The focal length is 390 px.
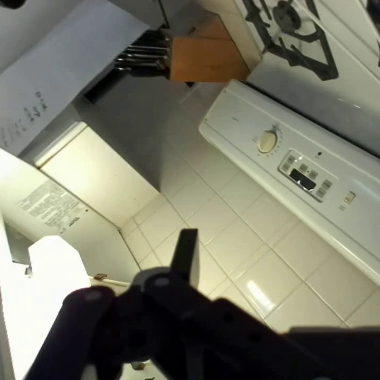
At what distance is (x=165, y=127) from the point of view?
126.9cm

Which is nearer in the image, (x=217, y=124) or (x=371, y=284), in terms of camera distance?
(x=371, y=284)

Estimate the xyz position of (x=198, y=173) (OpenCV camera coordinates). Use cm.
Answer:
(2.4, -4.4, 106.3)

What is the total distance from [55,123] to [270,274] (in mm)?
620

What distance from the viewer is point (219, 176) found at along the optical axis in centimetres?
101.5

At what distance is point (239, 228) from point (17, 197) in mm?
515

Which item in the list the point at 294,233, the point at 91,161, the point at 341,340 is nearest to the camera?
the point at 341,340

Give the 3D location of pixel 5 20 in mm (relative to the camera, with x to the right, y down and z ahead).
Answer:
(-641, -597, 1447)

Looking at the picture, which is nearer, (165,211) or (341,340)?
(341,340)

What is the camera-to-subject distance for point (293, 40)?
797 mm

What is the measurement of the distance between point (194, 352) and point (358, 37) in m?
0.651

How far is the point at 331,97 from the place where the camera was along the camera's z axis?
0.804m

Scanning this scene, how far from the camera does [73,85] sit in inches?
40.09

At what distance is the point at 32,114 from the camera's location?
1069mm

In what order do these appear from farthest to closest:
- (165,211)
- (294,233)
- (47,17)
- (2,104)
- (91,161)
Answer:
(47,17) > (2,104) > (165,211) > (91,161) > (294,233)

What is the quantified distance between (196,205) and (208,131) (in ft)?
0.624

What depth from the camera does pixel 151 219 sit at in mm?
1059

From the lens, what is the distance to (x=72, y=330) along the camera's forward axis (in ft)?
0.317

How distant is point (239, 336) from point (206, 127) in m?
0.934

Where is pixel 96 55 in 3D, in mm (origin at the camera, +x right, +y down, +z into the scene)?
(-241, -351, 1046)

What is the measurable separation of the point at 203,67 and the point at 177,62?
7.9 centimetres

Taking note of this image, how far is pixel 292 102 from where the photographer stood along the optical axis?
0.887 m

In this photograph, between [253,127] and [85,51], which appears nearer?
[253,127]
